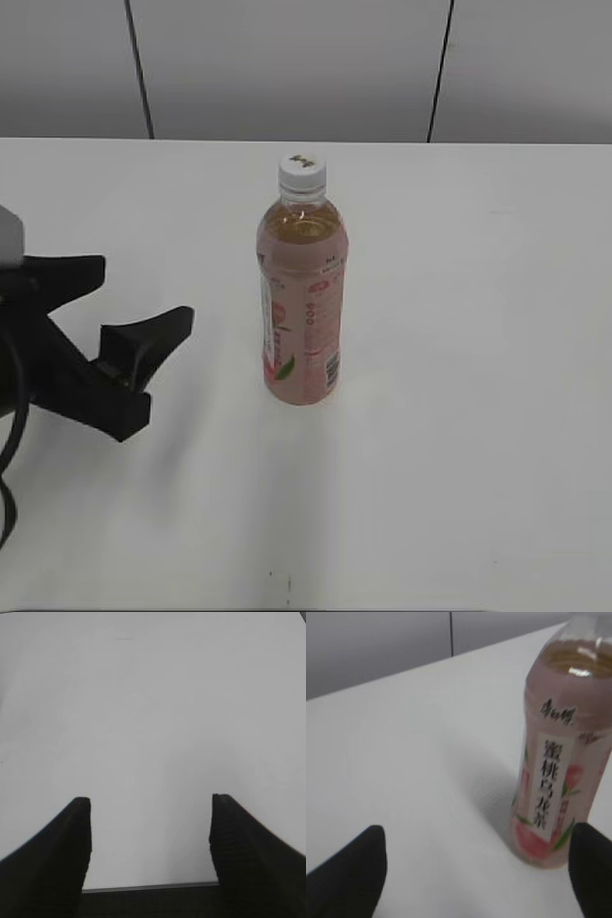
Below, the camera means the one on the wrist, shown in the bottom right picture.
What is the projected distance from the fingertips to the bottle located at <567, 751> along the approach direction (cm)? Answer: 7.6 cm
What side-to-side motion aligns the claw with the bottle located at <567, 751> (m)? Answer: 0.054 m to the right
